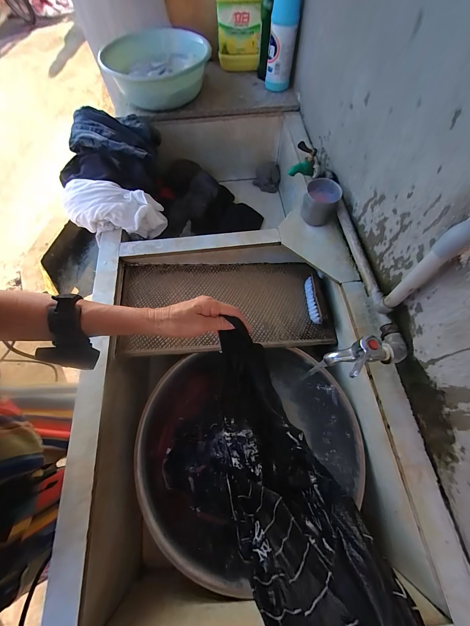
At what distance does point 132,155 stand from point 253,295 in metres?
0.398

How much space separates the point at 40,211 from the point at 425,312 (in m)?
2.056

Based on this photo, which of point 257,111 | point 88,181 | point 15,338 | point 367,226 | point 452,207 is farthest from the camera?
point 257,111

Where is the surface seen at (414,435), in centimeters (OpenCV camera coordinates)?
(27.0, 18.4, 37.1)

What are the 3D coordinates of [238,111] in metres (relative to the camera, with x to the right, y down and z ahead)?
(0.009, -0.562, 0.688)

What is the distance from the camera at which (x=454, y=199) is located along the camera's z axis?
278 millimetres

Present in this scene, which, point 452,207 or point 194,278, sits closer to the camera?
point 452,207

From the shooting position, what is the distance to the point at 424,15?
32.6 centimetres

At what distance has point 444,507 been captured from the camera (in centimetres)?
33.5

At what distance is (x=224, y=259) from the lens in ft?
1.828

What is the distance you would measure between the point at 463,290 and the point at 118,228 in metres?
0.593

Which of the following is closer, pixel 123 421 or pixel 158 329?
pixel 158 329

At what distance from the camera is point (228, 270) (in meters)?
0.568

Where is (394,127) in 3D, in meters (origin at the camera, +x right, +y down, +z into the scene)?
(0.228, -0.266, 0.353)

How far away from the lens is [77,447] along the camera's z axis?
372 millimetres

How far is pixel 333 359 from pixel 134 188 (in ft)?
1.665

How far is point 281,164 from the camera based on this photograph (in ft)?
2.676

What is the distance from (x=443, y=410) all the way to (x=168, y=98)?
2.953 feet

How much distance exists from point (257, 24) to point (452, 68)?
676 millimetres

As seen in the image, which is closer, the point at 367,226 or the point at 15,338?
the point at 15,338

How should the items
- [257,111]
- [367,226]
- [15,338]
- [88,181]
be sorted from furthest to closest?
1. [257,111]
2. [88,181]
3. [367,226]
4. [15,338]

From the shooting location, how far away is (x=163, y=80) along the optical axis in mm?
597

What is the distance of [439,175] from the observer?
0.294m
